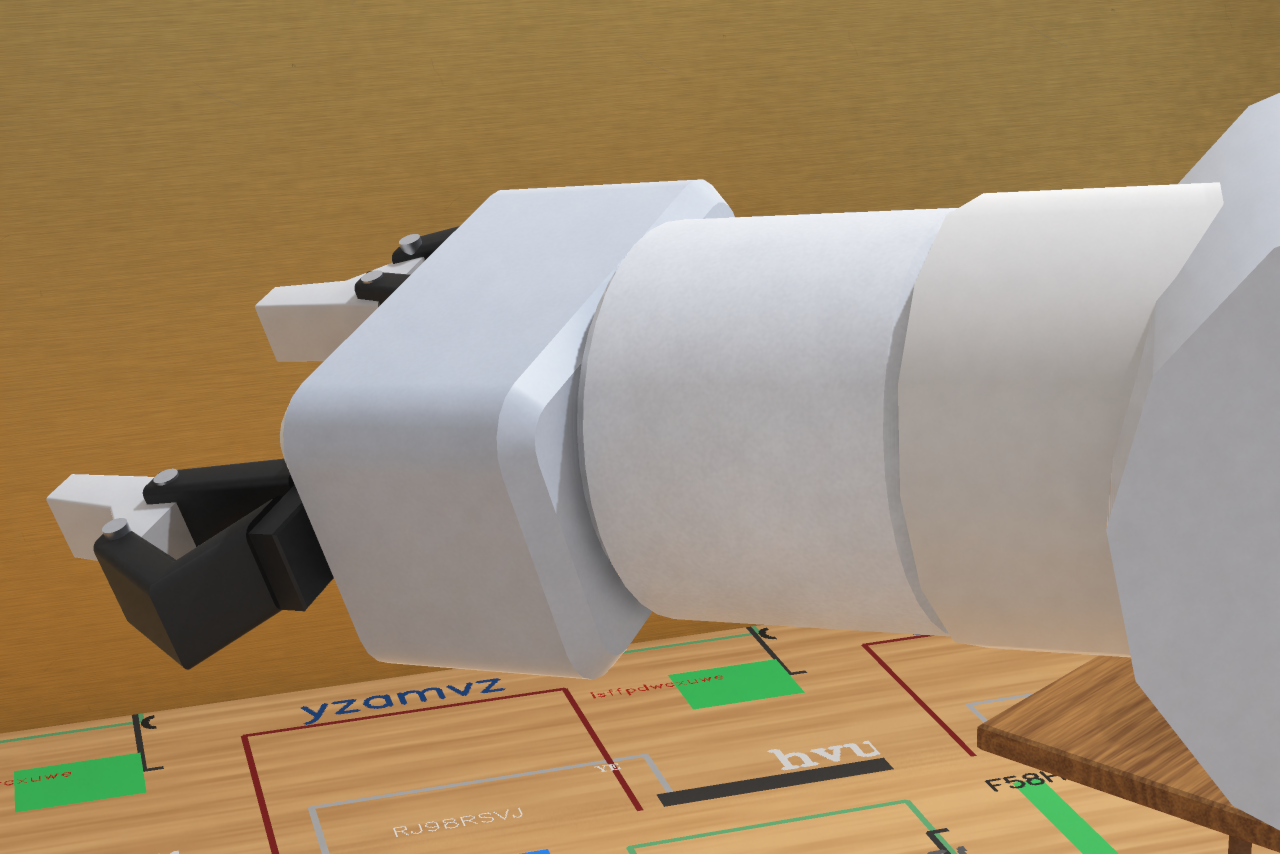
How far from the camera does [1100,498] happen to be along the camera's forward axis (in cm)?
29.6

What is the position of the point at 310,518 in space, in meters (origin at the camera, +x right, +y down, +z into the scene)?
(-0.055, 0.015, 0.358)

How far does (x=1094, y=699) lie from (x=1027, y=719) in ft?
0.078

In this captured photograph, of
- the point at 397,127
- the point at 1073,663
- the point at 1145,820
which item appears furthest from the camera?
the point at 1073,663

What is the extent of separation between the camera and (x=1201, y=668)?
0.893ft

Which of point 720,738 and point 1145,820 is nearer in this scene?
point 1145,820

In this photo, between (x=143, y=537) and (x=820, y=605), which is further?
(x=143, y=537)

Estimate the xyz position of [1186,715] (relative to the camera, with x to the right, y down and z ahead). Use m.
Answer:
(0.069, 0.037, 0.275)

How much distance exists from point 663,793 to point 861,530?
1.536 feet

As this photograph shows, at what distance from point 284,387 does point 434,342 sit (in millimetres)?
483

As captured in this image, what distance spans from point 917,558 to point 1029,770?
48.8 centimetres

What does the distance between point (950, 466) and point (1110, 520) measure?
41mm

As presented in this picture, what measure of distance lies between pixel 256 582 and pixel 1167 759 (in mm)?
295

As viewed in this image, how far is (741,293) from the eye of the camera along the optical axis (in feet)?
1.088

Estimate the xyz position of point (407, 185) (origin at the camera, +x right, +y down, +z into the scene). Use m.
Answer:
(-0.088, -0.091, 0.818)

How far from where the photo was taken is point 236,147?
31.32 inches

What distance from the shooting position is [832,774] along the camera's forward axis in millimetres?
783

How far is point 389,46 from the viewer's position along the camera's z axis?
31.52 inches

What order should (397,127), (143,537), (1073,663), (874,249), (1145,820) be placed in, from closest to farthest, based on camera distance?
(874,249) → (143,537) → (1145,820) → (397,127) → (1073,663)

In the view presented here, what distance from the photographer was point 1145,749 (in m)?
0.574

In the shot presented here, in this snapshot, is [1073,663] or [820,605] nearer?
[820,605]

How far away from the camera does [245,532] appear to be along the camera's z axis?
360 millimetres

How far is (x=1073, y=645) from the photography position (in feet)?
1.047
